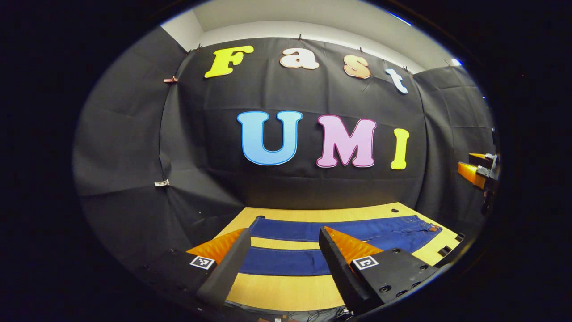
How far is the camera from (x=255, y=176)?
811 millimetres

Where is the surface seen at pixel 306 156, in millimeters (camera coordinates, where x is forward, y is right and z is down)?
(790, 118, -41)

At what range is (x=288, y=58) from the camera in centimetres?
73.4

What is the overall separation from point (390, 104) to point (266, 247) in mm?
1271

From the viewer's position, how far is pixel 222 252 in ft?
0.300

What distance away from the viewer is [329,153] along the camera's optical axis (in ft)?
2.570

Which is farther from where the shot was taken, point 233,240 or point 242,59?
point 242,59

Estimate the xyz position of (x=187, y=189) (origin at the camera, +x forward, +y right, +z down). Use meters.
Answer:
(0.704, -0.593, 0.183)

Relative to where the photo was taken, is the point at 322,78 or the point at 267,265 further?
the point at 322,78

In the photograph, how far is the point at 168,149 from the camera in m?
0.633

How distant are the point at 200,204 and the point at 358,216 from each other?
0.997 metres

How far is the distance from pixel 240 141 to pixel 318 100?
53.0 cm

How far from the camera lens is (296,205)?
87.5cm

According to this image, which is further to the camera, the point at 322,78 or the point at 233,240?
the point at 322,78

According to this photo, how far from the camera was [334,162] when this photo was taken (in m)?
0.789

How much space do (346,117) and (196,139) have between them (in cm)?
91.6

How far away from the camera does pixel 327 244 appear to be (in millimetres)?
113
